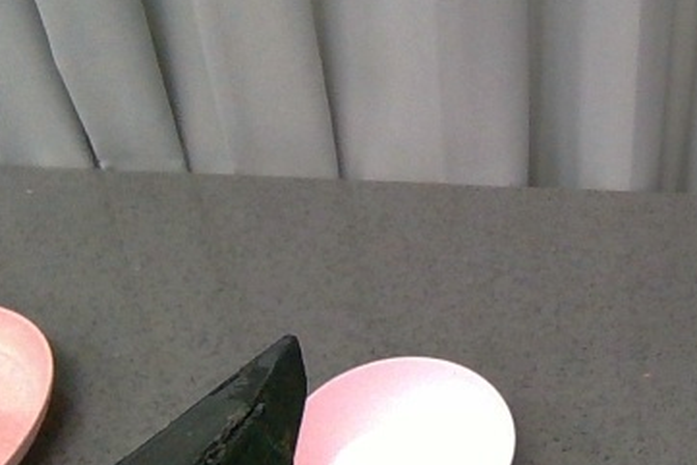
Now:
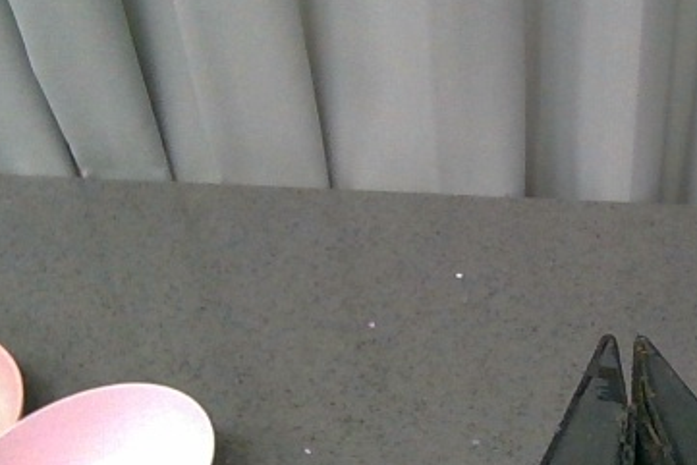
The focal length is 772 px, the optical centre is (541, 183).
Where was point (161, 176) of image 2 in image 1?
[177, 167]
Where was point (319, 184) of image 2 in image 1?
[329, 174]
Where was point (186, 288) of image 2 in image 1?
[203, 271]
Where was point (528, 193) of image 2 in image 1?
[531, 183]
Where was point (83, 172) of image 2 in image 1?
[102, 164]
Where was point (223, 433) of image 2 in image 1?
hidden
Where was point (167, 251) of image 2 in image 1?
[184, 237]
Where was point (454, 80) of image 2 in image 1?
[460, 72]
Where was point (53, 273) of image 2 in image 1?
[75, 257]
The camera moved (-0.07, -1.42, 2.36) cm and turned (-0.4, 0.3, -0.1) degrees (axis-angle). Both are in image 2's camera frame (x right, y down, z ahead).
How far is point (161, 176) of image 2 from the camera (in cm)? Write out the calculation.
Match in image 1: (177, 167)
Lens distortion: small
With the camera's turn undone = (177, 167) rotated by (0.4, -0.3, 0.1) degrees = (172, 161)
Disparity in y = 161 − 176 = -15 px
Pixels from centre = 161 − 183 = -22 px
Depth = (focal length × move down − pixels from centre × move ahead) ÷ disparity = (772 × (-1.42) − (-22) × 2.36) ÷ (-15) = (-1096.24 − (-51.92)) ÷ (-15) = -1044.32 ÷ (-15) = 69.6 cm
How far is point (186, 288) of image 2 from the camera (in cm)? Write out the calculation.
Match in image 1: (203, 271)
Lens distortion: small
With the camera's turn undone = (203, 271) rotated by (0.4, -0.3, 0.1) degrees = (198, 265)
Disparity in y = 265 − 288 = -23 px
Pixels from centre = 265 − 183 = 82 px
Depth = (focal length × move down − pixels from centre × move ahead) ÷ disparity = (772 × (-1.42) − 82 × 2.36) ÷ (-23) = (-1096.24 − 193.52) ÷ (-23) = -1289.76 ÷ (-23) = 56.1 cm
